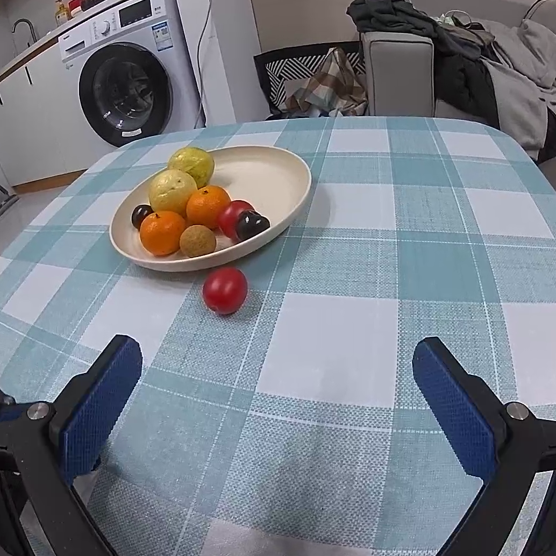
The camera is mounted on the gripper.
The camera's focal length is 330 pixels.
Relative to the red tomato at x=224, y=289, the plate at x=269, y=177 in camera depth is farther.
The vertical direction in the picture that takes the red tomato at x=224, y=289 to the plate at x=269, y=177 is up.
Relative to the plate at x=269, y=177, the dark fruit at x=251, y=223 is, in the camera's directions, 1.0 cm left, 5.7 cm down and 10.5 cm back.
